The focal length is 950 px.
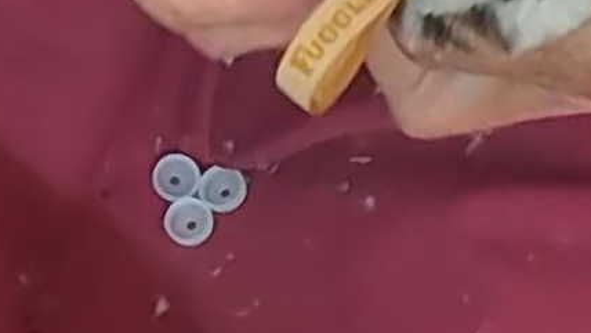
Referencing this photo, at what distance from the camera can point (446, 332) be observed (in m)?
0.279

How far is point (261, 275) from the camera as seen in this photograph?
313mm

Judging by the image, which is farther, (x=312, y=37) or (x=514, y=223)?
(x=514, y=223)

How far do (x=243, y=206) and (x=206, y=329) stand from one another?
4.5 cm

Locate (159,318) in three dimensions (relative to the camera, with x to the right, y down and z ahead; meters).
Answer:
(-0.046, 0.051, 0.318)

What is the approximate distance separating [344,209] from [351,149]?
2.1cm

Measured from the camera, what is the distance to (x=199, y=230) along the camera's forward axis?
330 mm

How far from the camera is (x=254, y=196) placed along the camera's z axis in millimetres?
331

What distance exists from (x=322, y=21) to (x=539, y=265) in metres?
0.127

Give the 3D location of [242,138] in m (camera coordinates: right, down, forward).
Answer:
(-0.018, -0.010, 0.328)

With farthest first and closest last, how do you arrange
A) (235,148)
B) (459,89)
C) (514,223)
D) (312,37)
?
(235,148)
(514,223)
(459,89)
(312,37)

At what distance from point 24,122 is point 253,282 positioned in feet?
0.301

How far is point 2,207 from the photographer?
0.297 meters

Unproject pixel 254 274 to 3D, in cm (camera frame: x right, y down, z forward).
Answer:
(-1.4, 3.6, 31.5)

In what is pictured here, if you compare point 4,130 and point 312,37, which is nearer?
point 312,37

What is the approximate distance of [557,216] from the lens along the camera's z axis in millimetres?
284

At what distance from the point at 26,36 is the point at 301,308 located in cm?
12.5

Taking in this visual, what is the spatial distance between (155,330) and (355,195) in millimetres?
81

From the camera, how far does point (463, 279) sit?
0.930 ft

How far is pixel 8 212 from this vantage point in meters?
0.298

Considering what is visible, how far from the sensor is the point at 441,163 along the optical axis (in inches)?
11.85

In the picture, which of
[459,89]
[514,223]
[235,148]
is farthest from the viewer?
[235,148]
